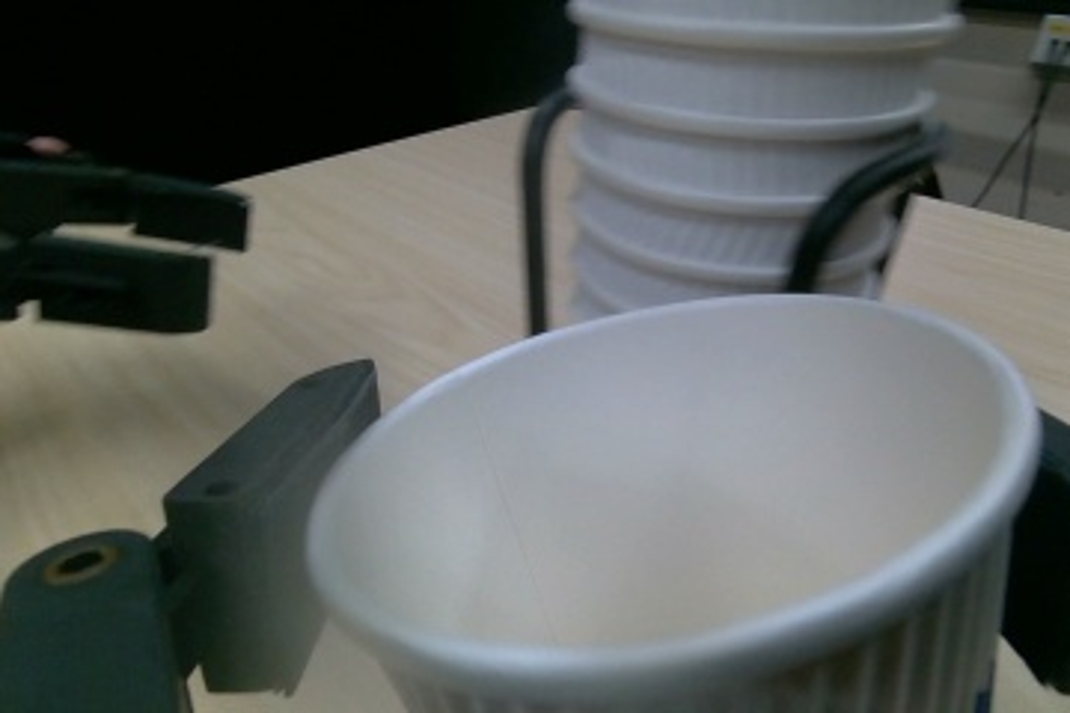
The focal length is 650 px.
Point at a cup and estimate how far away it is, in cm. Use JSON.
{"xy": [694, 491], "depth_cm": 9.0}
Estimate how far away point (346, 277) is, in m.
0.354
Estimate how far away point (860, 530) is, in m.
0.080
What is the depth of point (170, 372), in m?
0.280
